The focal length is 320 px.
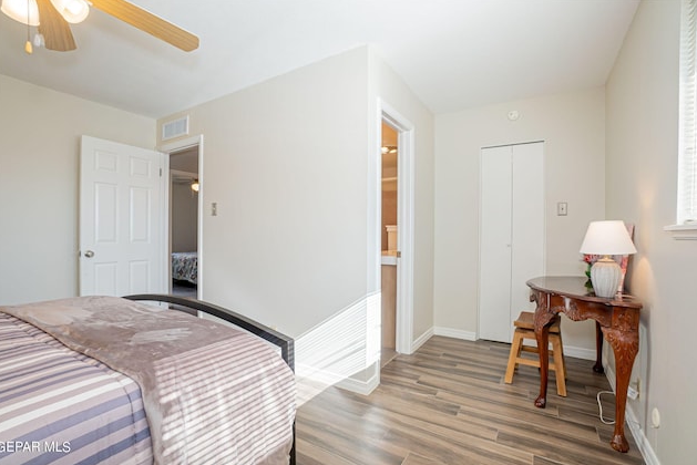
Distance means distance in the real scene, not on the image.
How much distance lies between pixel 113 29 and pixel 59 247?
2226mm

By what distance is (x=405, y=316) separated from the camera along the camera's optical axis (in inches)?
118

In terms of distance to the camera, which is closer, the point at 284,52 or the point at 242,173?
the point at 284,52

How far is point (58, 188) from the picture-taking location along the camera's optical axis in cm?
317

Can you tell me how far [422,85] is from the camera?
9.67 feet

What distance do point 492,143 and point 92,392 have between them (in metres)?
3.60

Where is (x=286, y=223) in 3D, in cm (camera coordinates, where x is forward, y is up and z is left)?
(272, 8, 53)

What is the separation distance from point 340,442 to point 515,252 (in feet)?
8.23

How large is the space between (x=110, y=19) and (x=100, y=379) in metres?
2.35

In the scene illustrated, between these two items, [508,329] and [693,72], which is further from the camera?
[508,329]

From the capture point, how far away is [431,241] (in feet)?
11.6

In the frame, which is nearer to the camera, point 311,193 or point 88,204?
point 311,193

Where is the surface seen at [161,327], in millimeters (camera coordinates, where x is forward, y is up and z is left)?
(1383, -413, 817)

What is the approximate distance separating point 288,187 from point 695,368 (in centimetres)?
253

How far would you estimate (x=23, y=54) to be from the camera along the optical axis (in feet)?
8.28

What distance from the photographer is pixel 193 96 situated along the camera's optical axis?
3.27 meters

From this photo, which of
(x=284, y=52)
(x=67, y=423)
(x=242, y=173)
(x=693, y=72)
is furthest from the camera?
(x=242, y=173)

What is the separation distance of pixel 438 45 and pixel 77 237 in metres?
3.87

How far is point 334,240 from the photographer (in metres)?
2.44

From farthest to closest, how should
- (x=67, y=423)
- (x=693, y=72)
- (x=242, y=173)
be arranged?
(x=242, y=173), (x=693, y=72), (x=67, y=423)

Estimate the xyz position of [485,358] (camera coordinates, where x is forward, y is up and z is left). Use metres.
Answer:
(2.90, -1.15, -1.26)

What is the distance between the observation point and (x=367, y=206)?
7.54 feet

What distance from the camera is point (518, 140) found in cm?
323
